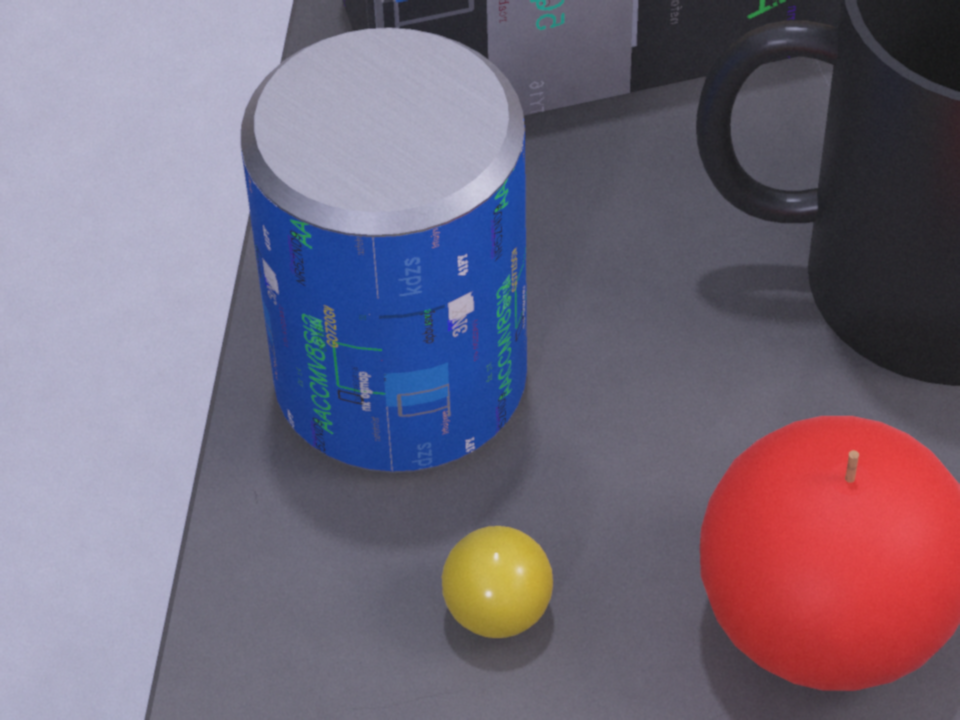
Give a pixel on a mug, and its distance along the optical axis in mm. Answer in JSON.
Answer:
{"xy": [867, 175], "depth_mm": 674}

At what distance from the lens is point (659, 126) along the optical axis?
786 mm

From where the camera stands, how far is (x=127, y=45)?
2.118 m

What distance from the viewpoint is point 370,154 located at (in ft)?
2.069

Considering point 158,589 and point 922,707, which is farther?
point 158,589

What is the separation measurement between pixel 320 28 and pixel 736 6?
14.0 cm

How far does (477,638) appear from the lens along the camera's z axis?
0.669m

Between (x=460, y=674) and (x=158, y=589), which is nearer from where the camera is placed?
(x=460, y=674)

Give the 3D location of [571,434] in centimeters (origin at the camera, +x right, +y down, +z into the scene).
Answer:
(2.6, 2.1, 71.1)

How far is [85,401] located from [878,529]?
4.359ft

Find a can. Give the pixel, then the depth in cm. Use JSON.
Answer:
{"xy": [390, 245], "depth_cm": 62.2}

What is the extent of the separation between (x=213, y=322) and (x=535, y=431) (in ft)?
4.047

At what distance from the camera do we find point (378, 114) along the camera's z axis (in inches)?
25.17

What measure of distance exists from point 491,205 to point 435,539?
109 millimetres

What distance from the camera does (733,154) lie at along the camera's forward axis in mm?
712

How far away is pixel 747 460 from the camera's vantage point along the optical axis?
636 millimetres

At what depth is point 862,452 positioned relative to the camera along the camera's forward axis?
0.624 meters

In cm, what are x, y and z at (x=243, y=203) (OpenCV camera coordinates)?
(-19.2, -12.7, 200.1)

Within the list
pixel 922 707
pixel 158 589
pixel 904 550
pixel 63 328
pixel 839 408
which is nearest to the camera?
pixel 904 550
